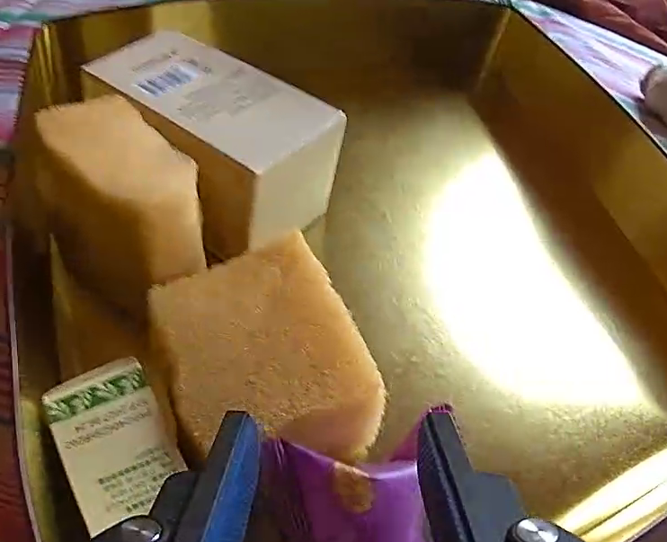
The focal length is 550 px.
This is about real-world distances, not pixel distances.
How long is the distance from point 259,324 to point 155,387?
0.03 meters

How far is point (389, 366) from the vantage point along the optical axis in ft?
0.65

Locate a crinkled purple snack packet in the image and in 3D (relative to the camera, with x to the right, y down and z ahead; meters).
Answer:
(349, 537), at (0.004, 0.061, 0.116)

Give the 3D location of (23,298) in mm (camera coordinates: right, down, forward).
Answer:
(-88, 8, 140)

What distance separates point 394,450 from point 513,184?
6.35 inches

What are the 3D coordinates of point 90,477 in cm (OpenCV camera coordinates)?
(-6.0, 5.1, 12.1)

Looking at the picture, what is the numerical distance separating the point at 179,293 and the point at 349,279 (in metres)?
0.08

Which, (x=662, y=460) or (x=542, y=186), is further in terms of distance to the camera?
(x=542, y=186)

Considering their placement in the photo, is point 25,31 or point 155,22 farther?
point 25,31

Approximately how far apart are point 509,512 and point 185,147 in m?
0.15

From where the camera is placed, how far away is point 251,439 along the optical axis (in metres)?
0.11

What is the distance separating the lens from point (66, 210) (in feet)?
0.55

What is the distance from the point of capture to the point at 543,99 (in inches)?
11.69

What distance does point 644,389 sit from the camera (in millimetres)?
209

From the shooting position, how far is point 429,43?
1.037 feet

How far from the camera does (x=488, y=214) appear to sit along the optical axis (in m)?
0.26

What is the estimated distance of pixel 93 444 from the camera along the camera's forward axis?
0.414 ft

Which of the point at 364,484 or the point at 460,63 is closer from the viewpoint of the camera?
the point at 364,484
